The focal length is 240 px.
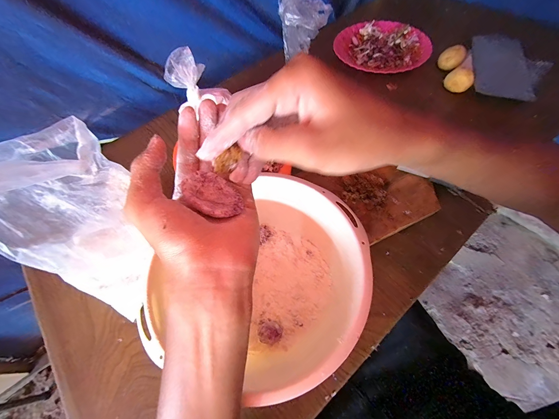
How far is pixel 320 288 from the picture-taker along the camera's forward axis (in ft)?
1.096

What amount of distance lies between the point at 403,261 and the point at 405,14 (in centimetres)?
93.7

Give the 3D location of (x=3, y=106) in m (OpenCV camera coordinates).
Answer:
(-0.536, -0.200, 0.473)

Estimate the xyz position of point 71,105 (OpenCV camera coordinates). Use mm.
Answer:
(-464, -233, 544)

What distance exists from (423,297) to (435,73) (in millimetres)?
858

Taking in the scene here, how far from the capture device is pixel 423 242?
14.38 inches

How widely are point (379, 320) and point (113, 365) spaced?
0.355 metres

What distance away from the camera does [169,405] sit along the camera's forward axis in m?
0.157

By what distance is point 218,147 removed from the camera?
0.168 m

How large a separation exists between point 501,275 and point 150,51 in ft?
4.977

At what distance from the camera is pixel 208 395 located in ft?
0.509

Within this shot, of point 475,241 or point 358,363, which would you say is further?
point 475,241

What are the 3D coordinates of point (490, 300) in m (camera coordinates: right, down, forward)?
(0.875, 0.377, 1.006)

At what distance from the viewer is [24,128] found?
50.6 cm

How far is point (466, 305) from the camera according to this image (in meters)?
1.002

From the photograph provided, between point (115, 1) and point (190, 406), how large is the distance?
0.742m

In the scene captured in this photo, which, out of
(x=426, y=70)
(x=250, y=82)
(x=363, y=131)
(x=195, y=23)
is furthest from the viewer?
(x=250, y=82)

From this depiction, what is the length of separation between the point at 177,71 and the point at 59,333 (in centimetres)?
42.7

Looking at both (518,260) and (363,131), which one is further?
(518,260)

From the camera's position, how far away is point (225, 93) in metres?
0.459

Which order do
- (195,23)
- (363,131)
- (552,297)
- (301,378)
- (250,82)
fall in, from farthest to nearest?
(552,297) > (250,82) > (195,23) > (301,378) > (363,131)

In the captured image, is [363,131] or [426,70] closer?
[363,131]

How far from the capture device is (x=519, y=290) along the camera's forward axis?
3.364 ft
